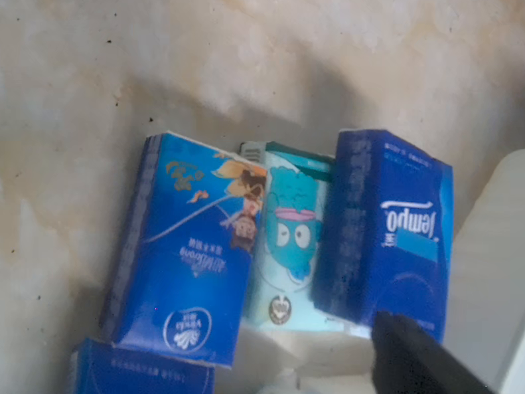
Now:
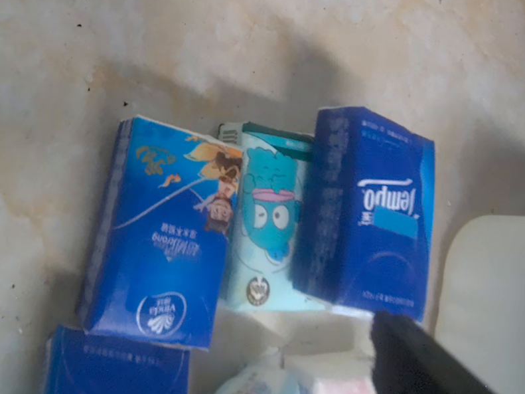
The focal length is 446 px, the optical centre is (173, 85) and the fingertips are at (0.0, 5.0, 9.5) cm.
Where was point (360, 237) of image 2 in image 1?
[383, 258]
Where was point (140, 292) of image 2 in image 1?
[167, 307]
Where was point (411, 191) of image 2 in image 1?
[432, 214]
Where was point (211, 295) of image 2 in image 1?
[235, 312]
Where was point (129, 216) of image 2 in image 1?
[158, 230]
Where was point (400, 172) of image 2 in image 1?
[421, 195]
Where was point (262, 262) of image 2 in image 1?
[284, 281]
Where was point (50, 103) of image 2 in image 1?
[80, 116]
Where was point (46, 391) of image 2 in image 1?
out of view
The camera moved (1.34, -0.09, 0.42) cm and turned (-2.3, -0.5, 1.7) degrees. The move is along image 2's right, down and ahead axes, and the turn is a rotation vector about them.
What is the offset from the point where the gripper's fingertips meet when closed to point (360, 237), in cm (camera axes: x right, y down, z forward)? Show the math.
Match in image 1: (383, 258)
Lens distortion: small
With the camera's turn undone = (383, 258) rotated by (2.3, 0.5, -1.7) degrees = (389, 232)
Parallax in x = 389 - 360 = 29 px
Pixels from centre = 389 - 173 = 216 px
Depth = (focal length * move right - pixels from centre * move ahead) / parallax = (446 * 1.34 - 216 * 0.42) / 29 = (597.64 - 90.72) / 29 = 506.92 / 29 = 17.5 cm
Right of the camera: about 7.4 cm
Down from the camera: about 5.6 cm
From the fingertips = (right, down, depth) - fingertips = (7.4, 5.6, 17.5) - (0.0, 5.0, 9.5) = (7.4, 0.6, 8.0) cm
If I closed now, would that point be between the fingertips? no
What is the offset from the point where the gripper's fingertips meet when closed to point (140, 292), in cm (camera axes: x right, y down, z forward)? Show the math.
Match in image 1: (167, 307)
Lens distortion: small
With the camera's turn undone = (167, 307) rotated by (2.3, 0.5, -1.7) degrees = (177, 285)
Parallax in x = 177 - 140 = 37 px
Pixels from centre = 177 - 173 = 4 px
Depth = (focal length * move right - pixels from centre * move ahead) / parallax = (446 * 1.34 - 4 * 0.42) / 37 = (597.64 - 1.68) / 37 = 595.96 / 37 = 16.1 cm
Right of the camera: about -1.2 cm
Down from the camera: about 7.0 cm
From the fingertips = (right, down, depth) - fingertips = (-1.2, 7.0, 16.1) - (0.0, 5.0, 9.5) = (-1.2, 2.0, 6.6) cm
If I closed now, would that point be between the fingertips? no
